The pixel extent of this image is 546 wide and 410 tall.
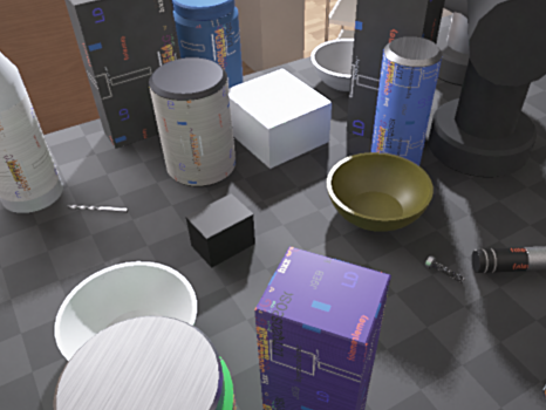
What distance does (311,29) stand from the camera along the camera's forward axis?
96.30 inches

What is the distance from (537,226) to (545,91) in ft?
0.854

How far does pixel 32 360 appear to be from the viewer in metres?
0.427

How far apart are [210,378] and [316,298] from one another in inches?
2.86

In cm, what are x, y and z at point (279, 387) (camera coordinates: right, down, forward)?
(0.3, 8.6, 25.2)

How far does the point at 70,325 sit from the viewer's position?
422mm

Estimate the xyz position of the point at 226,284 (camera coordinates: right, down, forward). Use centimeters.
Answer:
(-4.1, 7.0, 47.9)

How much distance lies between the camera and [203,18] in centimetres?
59.2

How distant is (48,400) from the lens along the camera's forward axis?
15.81 inches

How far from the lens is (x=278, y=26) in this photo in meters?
2.027

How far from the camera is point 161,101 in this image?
0.514 metres

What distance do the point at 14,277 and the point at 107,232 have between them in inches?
3.51

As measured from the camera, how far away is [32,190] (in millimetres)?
541

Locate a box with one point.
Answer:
[279, 117]

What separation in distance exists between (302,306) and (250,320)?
240mm
